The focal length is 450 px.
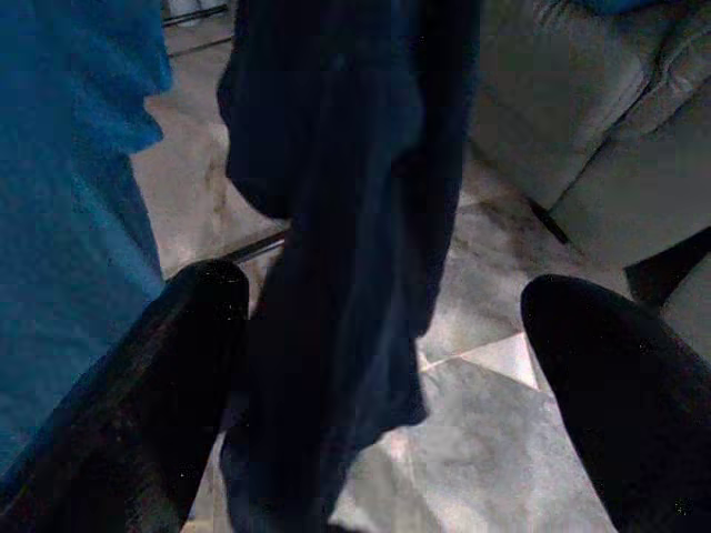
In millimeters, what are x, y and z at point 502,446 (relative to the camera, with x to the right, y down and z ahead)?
(239, 295, 749)

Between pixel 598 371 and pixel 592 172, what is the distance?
2.710ft

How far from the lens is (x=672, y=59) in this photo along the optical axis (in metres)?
0.59

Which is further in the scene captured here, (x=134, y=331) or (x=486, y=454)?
(x=486, y=454)

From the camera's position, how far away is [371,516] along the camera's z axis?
68.8 centimetres

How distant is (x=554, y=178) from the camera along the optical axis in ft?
2.81

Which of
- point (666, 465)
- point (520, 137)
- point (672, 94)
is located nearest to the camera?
point (666, 465)

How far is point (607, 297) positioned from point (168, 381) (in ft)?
0.24

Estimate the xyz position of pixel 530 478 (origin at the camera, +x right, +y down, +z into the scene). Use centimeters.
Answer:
(27.8, 33.7, 73.0)

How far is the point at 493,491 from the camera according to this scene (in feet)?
2.35

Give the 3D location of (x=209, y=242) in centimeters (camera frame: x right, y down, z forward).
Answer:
(-29.5, -5.3, 89.6)

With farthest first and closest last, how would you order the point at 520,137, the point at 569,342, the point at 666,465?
the point at 520,137 → the point at 569,342 → the point at 666,465

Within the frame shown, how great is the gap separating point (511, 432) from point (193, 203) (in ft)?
2.46

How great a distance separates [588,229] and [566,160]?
5.77 inches

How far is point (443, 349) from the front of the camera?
0.82 meters

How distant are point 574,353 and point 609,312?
0.45 inches

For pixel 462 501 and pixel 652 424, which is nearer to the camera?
pixel 652 424

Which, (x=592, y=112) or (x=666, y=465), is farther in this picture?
(x=592, y=112)

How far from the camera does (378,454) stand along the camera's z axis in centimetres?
73.1

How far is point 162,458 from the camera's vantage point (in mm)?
64

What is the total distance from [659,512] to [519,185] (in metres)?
0.97

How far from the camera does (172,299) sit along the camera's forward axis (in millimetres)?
74

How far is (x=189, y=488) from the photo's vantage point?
0.07 metres
